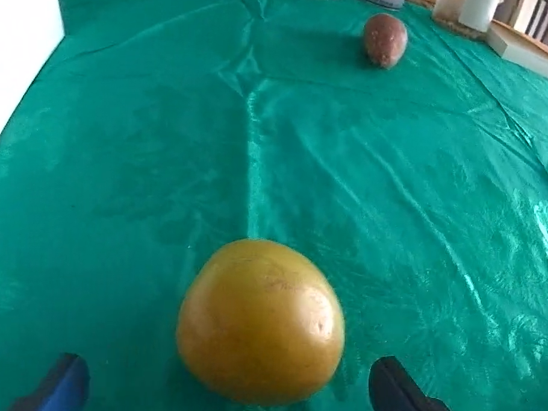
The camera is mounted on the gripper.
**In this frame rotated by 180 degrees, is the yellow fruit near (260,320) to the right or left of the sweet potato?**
Right.

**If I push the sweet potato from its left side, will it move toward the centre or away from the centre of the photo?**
Away from the centre.

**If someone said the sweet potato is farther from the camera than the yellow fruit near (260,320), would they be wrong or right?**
Right.

